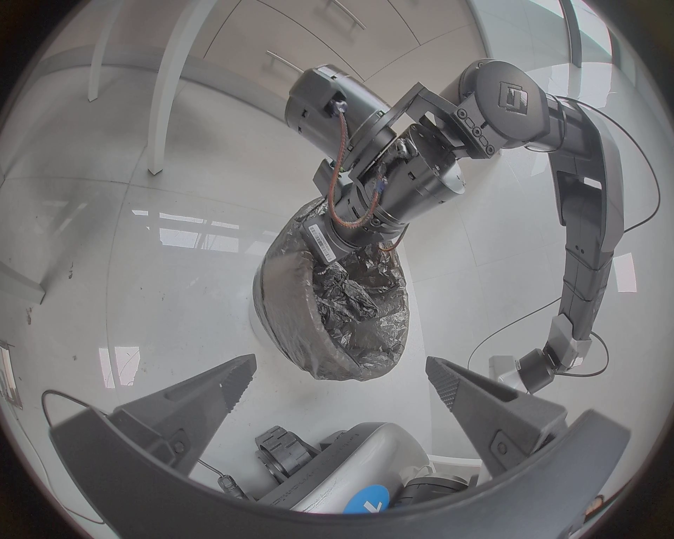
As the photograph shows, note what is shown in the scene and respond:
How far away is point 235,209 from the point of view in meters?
0.386

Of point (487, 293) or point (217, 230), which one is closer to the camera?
point (217, 230)

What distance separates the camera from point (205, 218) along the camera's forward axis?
0.330 m

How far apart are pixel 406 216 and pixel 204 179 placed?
45.0 cm

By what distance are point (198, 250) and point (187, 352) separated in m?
0.195

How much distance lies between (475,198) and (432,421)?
1.374 metres

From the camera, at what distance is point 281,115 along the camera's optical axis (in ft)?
1.853

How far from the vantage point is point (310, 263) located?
193 mm

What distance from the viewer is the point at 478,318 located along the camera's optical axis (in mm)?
815

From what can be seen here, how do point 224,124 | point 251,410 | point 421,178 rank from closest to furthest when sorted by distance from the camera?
point 421,178 < point 251,410 < point 224,124

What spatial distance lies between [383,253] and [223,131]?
1.818 feet

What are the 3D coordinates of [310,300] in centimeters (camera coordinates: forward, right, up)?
(18.4, -2.7, -3.2)

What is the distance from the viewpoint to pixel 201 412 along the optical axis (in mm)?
45

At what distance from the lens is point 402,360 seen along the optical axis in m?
0.773

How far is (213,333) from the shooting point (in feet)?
0.957

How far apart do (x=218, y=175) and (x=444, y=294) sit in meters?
1.152

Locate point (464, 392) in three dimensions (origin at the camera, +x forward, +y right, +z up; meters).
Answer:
(0.057, 0.053, -0.051)

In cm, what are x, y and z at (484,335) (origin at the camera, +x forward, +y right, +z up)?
(78.2, 80.2, -35.8)

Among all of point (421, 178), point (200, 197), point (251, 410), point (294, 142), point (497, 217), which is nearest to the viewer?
point (421, 178)

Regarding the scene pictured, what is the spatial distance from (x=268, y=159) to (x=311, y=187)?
180 millimetres

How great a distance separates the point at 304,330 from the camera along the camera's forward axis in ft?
0.623

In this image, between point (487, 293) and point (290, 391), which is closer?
point (290, 391)

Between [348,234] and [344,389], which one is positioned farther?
[344,389]
